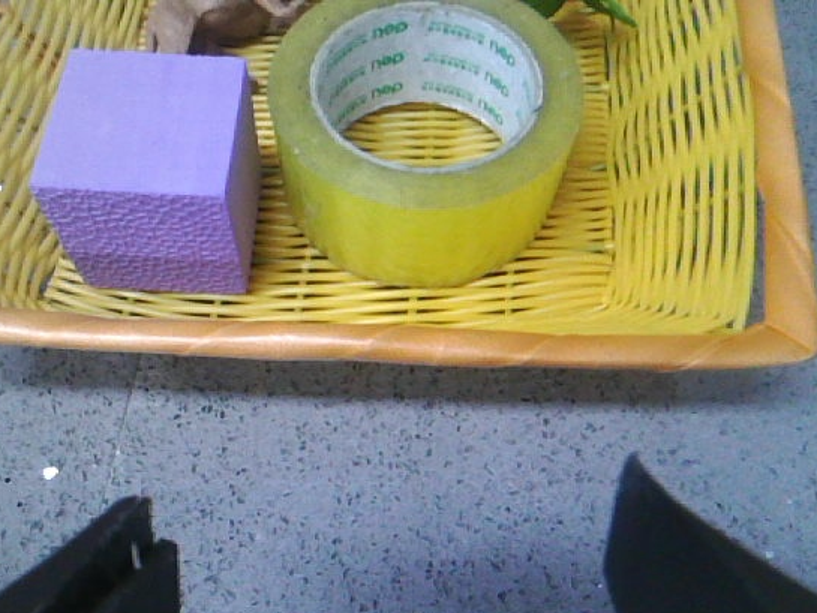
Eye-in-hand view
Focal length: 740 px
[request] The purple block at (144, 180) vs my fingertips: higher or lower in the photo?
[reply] In the photo, the purple block at (144, 180) appears higher than the fingertips.
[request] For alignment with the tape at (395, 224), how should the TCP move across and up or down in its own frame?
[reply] The in-plane displacement from the gripper axis to the tape at (395, 224) amounts to 0.4 cm right and 2.2 cm up.
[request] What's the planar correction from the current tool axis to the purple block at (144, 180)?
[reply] The offset is 7.4 cm left and 3.8 cm up.
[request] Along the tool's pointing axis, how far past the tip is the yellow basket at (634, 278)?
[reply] Estimated 16.1 cm.
